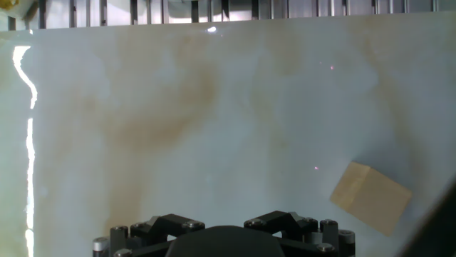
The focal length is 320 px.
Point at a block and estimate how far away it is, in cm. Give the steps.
Location: (368, 195)
Edge pixels: (358, 218), (384, 175)
Size in pixels = sqrt((384 - 358)^2 + (218 - 175)^2) = 50 px
Actual size: about 5.6 cm
Distance from the camera = focal length * actual size / size in pixels = 320 * 5.6 / 50 = 35.8 cm
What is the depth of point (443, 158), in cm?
42.8
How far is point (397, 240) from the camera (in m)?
0.426
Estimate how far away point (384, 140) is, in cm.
42.7
